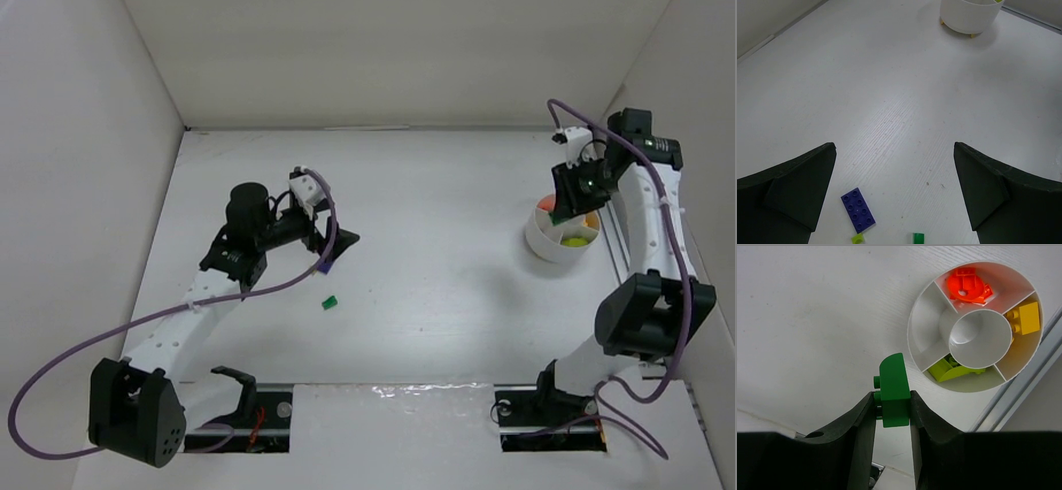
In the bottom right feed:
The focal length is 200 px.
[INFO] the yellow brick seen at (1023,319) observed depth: 8.4in.
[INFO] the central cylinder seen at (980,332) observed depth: 10.9in.
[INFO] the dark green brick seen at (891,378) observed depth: 5.5in.
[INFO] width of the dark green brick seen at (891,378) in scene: 0.9in.
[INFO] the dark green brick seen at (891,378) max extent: 2.0in.
